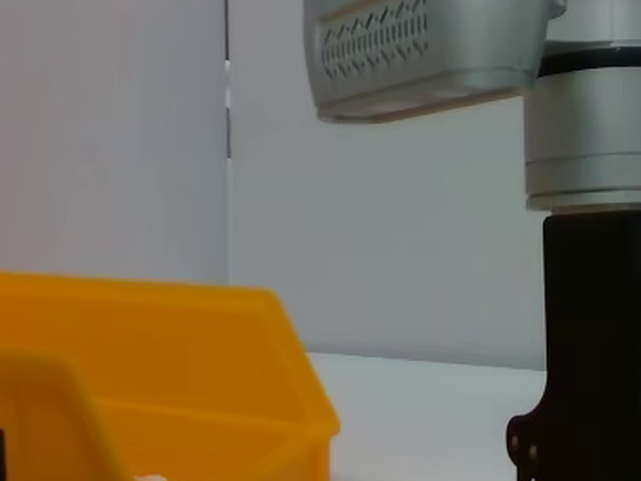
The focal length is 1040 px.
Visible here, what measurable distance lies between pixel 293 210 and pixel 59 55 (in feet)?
0.81

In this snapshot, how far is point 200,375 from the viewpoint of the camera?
0.50 meters

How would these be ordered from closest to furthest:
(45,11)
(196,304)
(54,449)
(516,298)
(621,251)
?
(621,251)
(54,449)
(196,304)
(45,11)
(516,298)

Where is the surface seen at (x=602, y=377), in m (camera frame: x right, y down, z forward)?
(0.083, 0.040, 0.304)

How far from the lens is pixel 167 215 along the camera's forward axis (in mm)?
822

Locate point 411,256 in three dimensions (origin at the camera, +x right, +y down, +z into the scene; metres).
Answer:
(0.073, 0.013, 0.843)

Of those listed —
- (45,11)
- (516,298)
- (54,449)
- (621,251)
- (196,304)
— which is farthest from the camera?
(516,298)

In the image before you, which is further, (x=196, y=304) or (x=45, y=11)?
(x=45, y=11)

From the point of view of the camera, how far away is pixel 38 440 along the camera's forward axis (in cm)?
38.3

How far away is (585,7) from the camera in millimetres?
301

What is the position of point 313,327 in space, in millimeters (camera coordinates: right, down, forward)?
(-6, 73, 881)

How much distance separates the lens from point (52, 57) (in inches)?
27.33

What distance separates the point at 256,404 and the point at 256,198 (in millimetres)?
413

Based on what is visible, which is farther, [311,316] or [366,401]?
[311,316]

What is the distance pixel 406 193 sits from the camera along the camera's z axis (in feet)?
2.75

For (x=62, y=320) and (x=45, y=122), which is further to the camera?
(x=45, y=122)

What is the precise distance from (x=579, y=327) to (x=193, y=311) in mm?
234

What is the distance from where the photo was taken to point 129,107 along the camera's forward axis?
77.1 centimetres

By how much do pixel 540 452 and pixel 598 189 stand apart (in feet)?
0.28

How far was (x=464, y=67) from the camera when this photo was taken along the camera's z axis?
0.28 metres

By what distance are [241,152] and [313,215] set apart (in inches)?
3.24

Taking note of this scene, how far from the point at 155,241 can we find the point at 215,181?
95 millimetres

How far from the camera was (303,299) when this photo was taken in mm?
881
